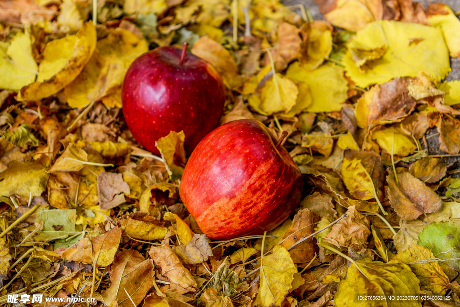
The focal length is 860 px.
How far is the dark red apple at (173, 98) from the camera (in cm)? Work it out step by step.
Opposite edges: (186, 43), (187, 153)
True size: about 7.1 cm
Apparent size = sqrt((187 - 186)^2 + (153 - 43)^2) = 110 px
Distance from the camera = focal length * true size / apparent size = 860 * 7.1 / 110 = 55.5 cm
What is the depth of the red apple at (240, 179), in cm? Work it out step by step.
Opposite edges: (179, 184), (303, 183)
True size: about 7.4 cm
Apparent size = sqrt((303 - 179)^2 + (184 - 183)^2) = 124 px
Distance from the camera = focal length * true size / apparent size = 860 * 7.4 / 124 = 51.3 cm
